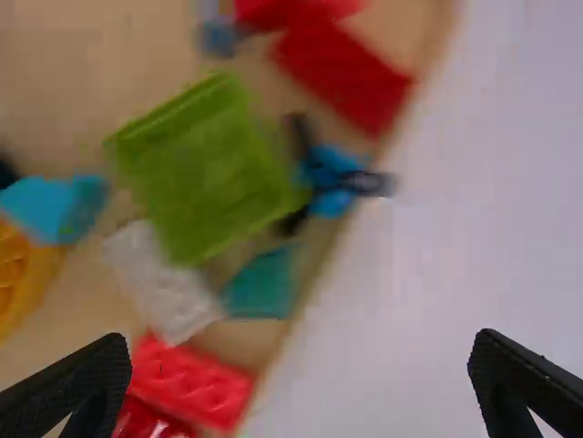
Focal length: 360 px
Input: Vertically, in the gripper's view, how far is the red studded block from the jaws' center line?
A) up 3 in
B) down 3 in
Output: B
Input: What is the depth value of the red studded block?
A) 16 in
B) 11 in
C) 7 in
Output: C
Input: Tell me the sideways distance I'd have to cover to line up with the red studded block.
A) right 2 in
B) left 2 in
Output: B
